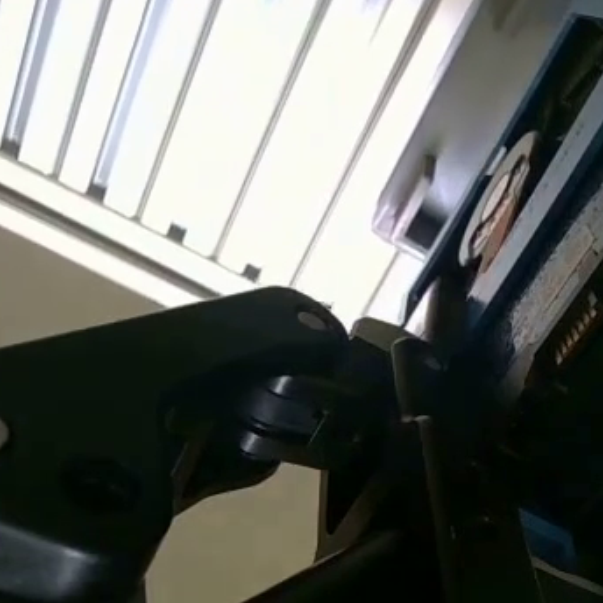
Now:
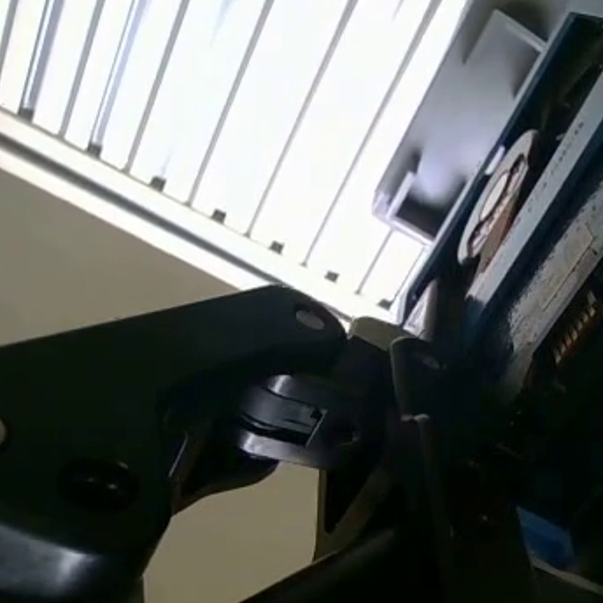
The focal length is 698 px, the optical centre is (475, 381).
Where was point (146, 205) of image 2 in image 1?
[85, 219]
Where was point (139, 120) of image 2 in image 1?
[71, 109]
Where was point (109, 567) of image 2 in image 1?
on the gripper
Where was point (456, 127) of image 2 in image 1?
[484, 119]
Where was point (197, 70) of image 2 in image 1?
[144, 44]
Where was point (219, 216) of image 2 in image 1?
[179, 233]
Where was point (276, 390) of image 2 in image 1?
moved
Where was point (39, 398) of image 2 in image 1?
on the gripper
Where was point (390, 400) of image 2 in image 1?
on the gripper
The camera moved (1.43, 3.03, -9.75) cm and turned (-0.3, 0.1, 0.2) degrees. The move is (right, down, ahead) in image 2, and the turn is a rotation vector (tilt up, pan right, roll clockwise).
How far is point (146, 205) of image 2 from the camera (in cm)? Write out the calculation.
In image 1: (85, 219)
Lens distortion: small
Corrected for the turn = (85, 219) rotated by (0.3, -0.1, -0.2) degrees = (82, 216)
Parallax in x = 82 − 146 = -64 px
Pixels from centre = 82 − 475 = -393 px
Depth = (focal length × move right − pixels from centre × move ahead) / parallax = (698 × 1.43 − (-393) × (-9.75)) / (-64) = (998.14 − 3831.75) / (-64) = -2833.61 / (-64) = 44.3 cm
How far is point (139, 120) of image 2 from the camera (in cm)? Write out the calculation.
In image 1: (71, 109)
Lens distortion: small
Corrected for the turn = (71, 109) rotated by (0.3, -0.1, -0.2) degrees = (68, 106)
Parallax in x = 68 − 139 = -71 px
Pixels from centre = 68 − 475 = -407 px
Depth = (focal length × move right − pixels from centre × move ahead) / parallax = (698 × 1.43 − (-407) × (-9.75)) / (-71) = (998.14 − 3968.25) / (-71) = -2970.11 / (-71) = 41.8 cm
